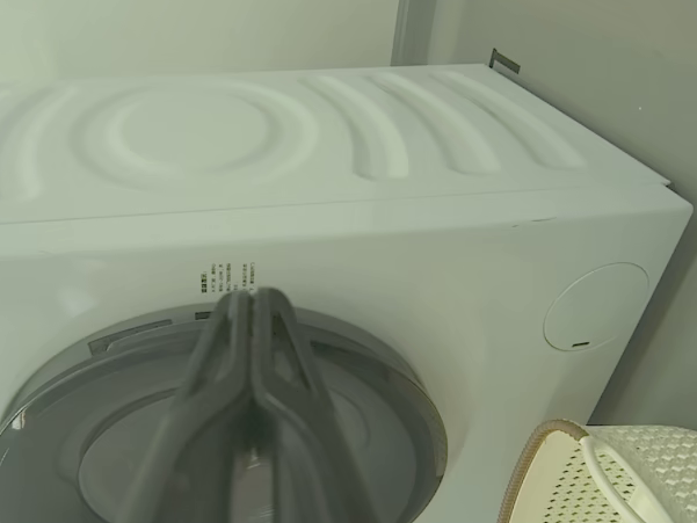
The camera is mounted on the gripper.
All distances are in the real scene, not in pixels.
distance between pixel column 131, row 17 and pixel column 318, row 12	29.9 centimetres.
pixel column 41, row 22 / pixel column 12, row 5 distance	4.7 centimetres.
measured depth of pixel column 12, row 5	78.4 centimetres.
distance camera to pixel column 318, row 12	92.2 centimetres.
